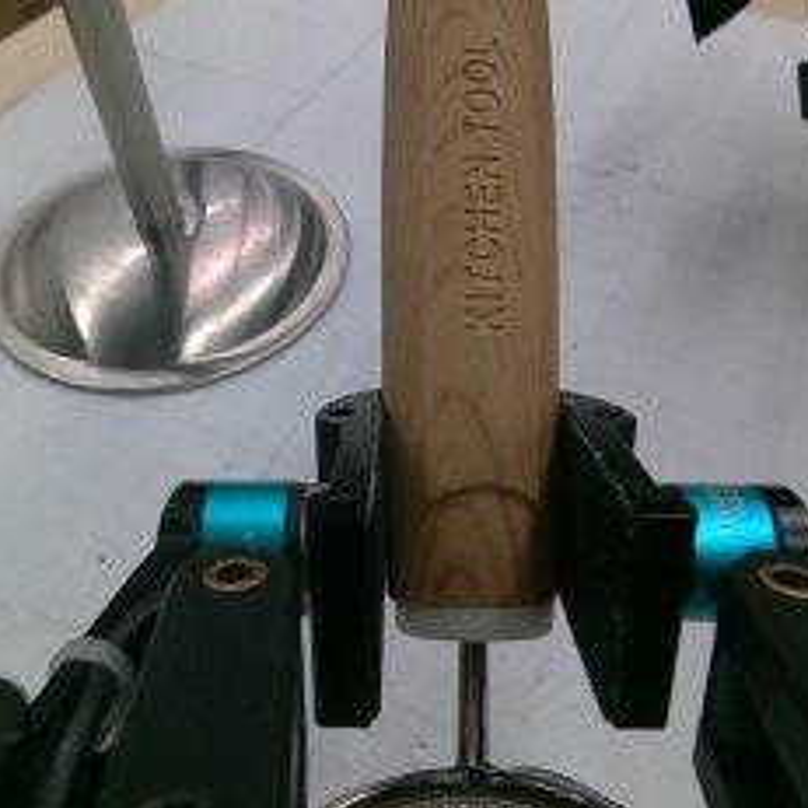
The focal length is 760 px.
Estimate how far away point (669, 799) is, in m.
0.195
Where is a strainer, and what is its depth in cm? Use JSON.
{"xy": [470, 799], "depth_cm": 9.1}
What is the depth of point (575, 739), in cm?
20.4
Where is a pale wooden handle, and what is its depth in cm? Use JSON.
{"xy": [470, 386], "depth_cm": 8.4}
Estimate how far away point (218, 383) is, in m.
0.277
